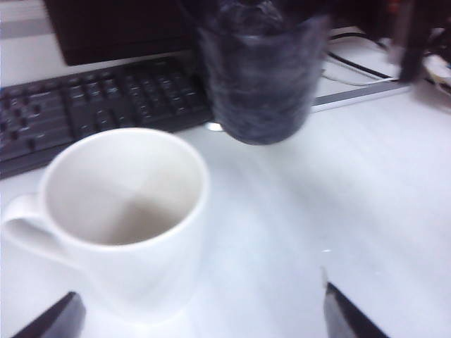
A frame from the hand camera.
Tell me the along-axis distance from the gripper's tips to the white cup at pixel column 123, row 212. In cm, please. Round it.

12

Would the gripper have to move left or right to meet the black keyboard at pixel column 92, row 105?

left

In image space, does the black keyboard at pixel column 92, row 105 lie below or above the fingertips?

above

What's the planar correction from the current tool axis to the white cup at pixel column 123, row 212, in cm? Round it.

left: 7 / down: 6

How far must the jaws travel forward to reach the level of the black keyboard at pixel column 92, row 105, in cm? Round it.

27

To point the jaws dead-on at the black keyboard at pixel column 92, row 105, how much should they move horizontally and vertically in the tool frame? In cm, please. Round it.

left: 14 / down: 3

